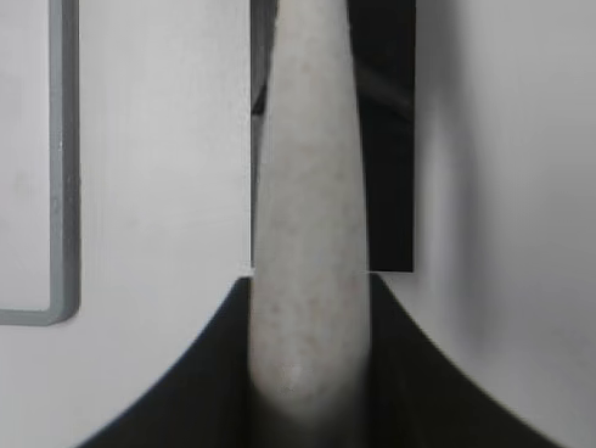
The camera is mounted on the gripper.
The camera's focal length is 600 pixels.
Is the pale grey handle at (304, 191) out past 6cm from the camera? Format: JSON
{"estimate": true}
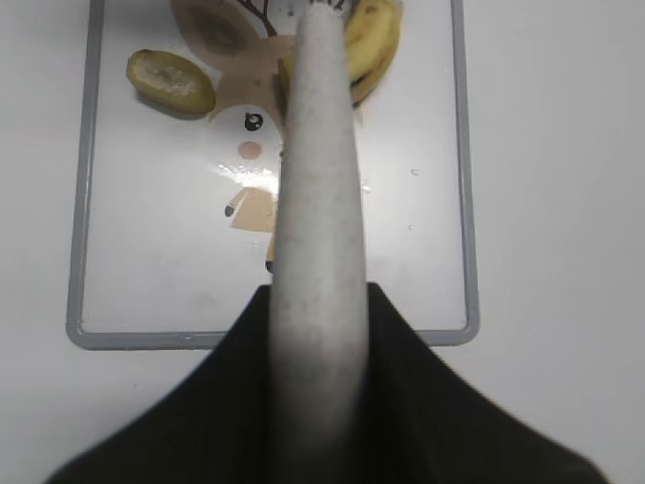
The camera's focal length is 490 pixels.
Is the pale handle at (317, 202) out past 20cm from the camera? Format: JSON
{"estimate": false}
